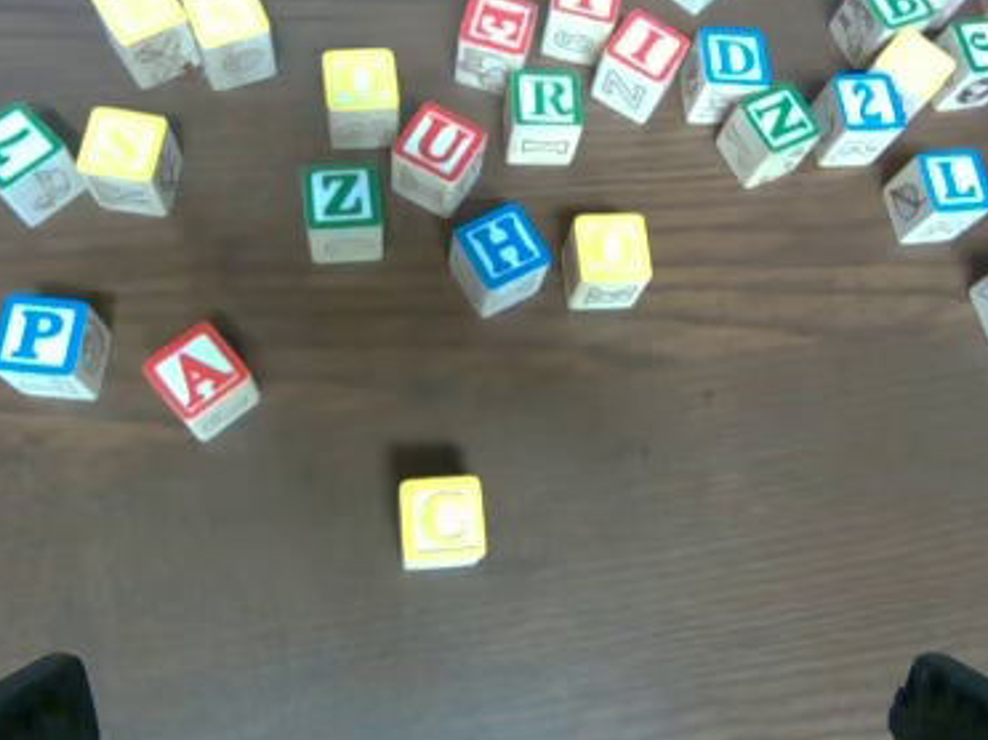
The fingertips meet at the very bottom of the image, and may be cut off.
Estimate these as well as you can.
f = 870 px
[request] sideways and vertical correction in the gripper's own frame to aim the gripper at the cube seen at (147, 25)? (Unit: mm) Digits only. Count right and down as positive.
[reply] [-142, -55]
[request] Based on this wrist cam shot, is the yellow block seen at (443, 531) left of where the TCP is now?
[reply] yep
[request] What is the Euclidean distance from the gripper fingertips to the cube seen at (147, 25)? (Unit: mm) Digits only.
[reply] 353
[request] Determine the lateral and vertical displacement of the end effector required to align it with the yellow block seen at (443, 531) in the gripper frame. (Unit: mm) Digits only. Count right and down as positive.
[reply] [-16, 107]
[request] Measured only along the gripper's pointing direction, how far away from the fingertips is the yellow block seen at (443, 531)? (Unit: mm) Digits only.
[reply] 188
